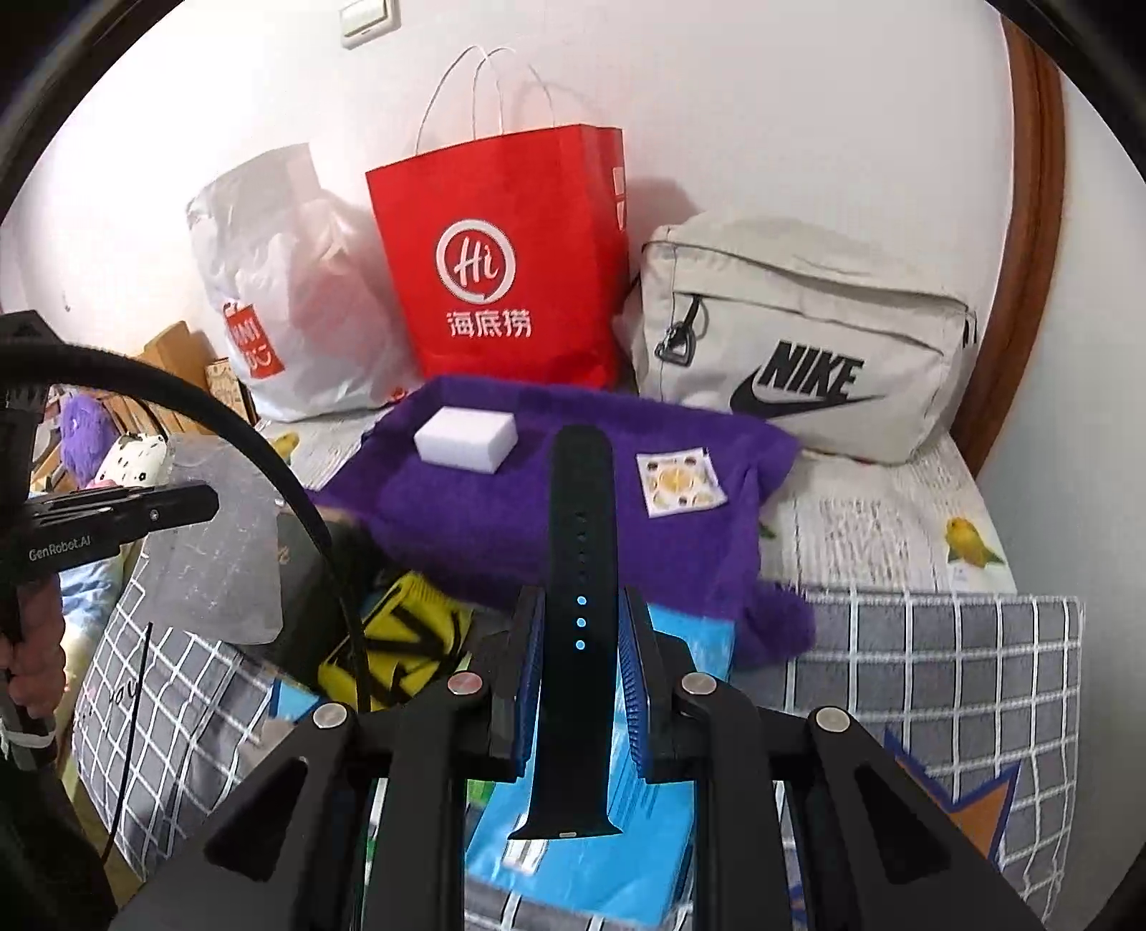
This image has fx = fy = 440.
Query: How wide is the playing card at x=679, y=480, for grasping purposes?
Result: approx. 63 mm
Query: For my depth test, please say which of the white sponge block at x=466, y=437 and the black watch strap at x=579, y=545 is the farther object.
Result: the white sponge block
